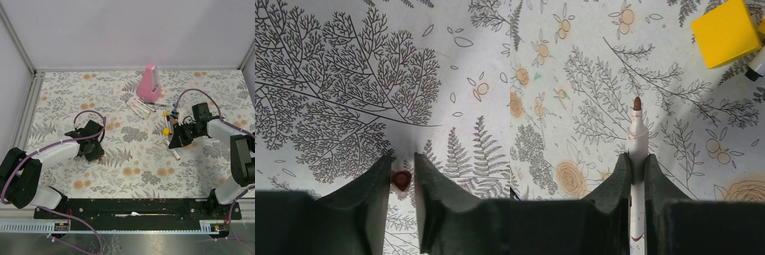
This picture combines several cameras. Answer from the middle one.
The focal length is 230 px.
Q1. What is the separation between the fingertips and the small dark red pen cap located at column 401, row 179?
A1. I'd put it at 15 millimeters.

